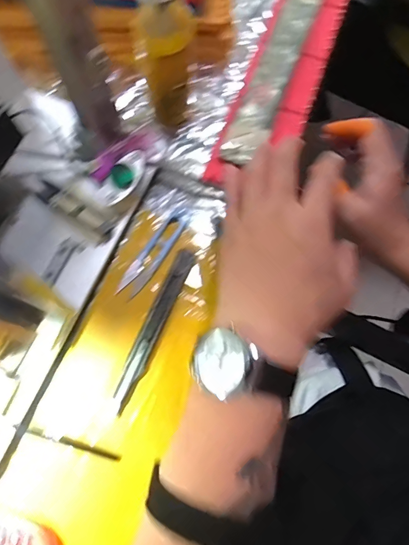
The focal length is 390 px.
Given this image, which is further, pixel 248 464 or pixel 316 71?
pixel 316 71

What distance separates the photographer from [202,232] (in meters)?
0.39

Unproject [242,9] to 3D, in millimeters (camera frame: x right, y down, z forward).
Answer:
(50, -348, 504)

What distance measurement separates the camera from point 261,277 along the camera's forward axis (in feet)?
0.91

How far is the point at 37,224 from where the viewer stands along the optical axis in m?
0.36

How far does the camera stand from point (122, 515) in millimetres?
319

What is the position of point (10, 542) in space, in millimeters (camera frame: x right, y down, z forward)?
(-150, 208, 308)

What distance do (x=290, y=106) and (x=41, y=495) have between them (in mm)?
442

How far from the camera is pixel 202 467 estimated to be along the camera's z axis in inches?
9.71

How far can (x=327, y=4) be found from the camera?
1.587ft

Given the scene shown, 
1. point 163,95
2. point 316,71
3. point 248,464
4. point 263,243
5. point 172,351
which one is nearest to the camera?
point 248,464

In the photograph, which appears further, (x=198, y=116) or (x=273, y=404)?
(x=198, y=116)

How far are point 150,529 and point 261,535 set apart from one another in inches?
5.01

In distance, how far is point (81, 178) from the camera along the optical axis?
0.38m

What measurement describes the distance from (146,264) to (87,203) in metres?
0.08

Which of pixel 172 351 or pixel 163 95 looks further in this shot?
pixel 163 95

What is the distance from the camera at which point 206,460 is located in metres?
0.25

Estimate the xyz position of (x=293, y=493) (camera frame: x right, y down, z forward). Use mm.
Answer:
(73, 181, 341)

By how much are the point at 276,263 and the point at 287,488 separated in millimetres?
199

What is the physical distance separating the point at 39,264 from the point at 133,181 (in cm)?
11.5

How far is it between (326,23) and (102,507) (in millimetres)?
565

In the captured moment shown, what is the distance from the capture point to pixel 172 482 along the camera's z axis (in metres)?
0.25

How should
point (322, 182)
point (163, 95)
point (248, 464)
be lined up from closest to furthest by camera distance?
1. point (248, 464)
2. point (322, 182)
3. point (163, 95)
